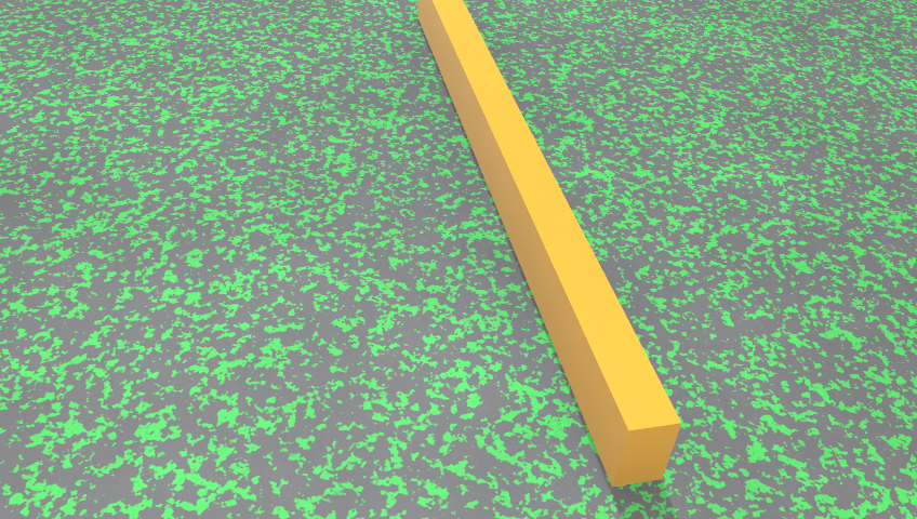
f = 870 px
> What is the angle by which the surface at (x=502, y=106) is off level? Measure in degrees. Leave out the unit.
0
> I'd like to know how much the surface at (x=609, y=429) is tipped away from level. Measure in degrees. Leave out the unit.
90
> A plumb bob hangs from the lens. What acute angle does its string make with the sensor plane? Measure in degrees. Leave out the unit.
40
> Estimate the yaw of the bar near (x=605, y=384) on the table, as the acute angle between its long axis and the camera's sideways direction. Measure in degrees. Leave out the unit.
78
